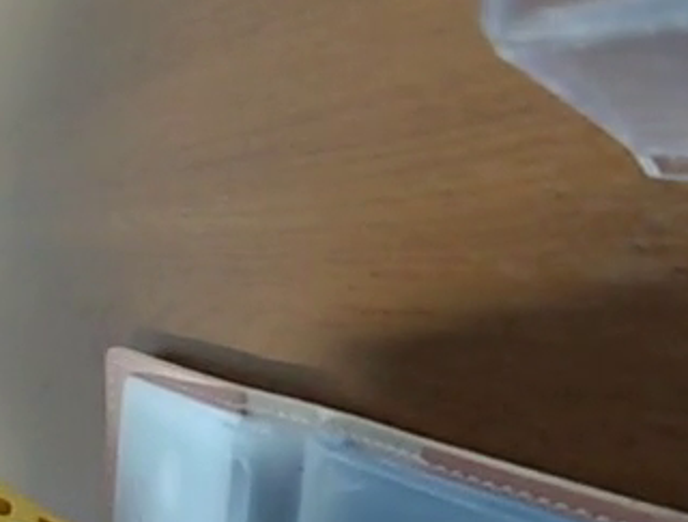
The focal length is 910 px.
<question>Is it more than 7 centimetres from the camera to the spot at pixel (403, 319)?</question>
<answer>Yes</answer>
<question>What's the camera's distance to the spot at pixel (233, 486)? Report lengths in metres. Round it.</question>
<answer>Approx. 0.16 metres</answer>
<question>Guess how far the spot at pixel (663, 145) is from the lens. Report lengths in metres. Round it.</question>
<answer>Approx. 0.09 metres</answer>
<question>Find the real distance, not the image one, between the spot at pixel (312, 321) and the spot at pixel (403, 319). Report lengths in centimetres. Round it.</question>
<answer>Approx. 2 centimetres</answer>
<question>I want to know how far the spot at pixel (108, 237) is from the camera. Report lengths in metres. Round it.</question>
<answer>Approx. 0.23 metres</answer>
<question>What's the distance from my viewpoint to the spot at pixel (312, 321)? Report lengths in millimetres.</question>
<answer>Approx. 154 millimetres</answer>
